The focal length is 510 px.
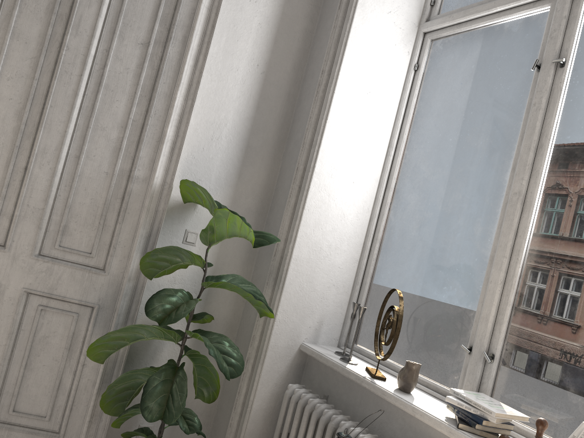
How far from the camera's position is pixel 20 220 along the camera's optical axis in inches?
99.3

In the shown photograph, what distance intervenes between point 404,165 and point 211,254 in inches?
47.4

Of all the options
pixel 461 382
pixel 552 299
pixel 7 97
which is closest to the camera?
pixel 552 299

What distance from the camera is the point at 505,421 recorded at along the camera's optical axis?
1.88 m

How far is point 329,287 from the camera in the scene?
283 centimetres

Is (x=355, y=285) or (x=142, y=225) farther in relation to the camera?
(x=355, y=285)

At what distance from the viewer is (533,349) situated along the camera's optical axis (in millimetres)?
2015

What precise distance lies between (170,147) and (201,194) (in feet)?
1.04

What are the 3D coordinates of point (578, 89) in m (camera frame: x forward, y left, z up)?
(2.12, -1.20, 0.56)

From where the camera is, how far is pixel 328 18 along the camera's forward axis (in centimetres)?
295

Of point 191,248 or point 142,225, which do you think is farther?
point 191,248

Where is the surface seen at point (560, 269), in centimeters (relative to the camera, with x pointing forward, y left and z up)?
(200, -106, -18)

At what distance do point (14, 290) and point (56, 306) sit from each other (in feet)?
0.69

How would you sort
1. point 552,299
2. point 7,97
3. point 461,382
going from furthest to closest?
point 7,97 → point 461,382 → point 552,299

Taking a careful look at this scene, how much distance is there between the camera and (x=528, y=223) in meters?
2.14

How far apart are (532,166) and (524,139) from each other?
13 cm

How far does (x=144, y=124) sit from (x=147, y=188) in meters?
0.34

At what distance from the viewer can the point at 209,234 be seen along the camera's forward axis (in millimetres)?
2411

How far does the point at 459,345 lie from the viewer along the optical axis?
7.54 ft

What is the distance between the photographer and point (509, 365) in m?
2.08

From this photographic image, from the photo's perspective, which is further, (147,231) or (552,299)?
(147,231)

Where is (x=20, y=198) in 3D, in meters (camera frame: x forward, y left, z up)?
(2.52, 1.35, 0.13)

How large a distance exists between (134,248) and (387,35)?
5.98 ft
